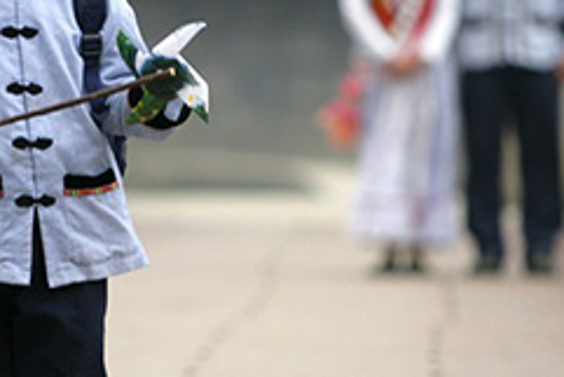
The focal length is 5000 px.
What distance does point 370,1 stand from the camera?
22941 mm

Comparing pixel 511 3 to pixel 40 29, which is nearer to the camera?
pixel 40 29

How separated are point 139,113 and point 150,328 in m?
9.79

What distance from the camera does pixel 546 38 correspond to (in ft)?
75.8

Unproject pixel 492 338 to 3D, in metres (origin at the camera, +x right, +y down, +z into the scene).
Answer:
(0.75, 0.53, 17.88)

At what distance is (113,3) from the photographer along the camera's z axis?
30.5ft

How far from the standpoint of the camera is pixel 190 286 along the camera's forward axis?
2222 centimetres

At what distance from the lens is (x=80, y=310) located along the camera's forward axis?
920 centimetres

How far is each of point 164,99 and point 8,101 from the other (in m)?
0.51

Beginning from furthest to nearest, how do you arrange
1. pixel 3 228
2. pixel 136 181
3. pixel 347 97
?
pixel 136 181 > pixel 347 97 > pixel 3 228

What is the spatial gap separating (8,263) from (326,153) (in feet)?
194

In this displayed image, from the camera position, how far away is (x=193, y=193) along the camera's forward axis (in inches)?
1659

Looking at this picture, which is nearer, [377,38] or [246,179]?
[377,38]

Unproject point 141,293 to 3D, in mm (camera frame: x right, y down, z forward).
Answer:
(-603, 452, 21466)

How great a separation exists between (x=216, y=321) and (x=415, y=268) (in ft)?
14.6

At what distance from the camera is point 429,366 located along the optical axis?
1625 cm

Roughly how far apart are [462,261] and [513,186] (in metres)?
11.7

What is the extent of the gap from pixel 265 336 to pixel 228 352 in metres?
1.03

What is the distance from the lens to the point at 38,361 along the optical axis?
362 inches

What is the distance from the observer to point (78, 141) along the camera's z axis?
30.1 ft

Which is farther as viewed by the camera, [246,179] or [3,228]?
[246,179]

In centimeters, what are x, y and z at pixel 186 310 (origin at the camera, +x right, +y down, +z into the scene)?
(-38, 49, 2005)

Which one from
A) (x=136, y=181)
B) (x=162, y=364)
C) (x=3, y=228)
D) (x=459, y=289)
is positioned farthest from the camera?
(x=136, y=181)
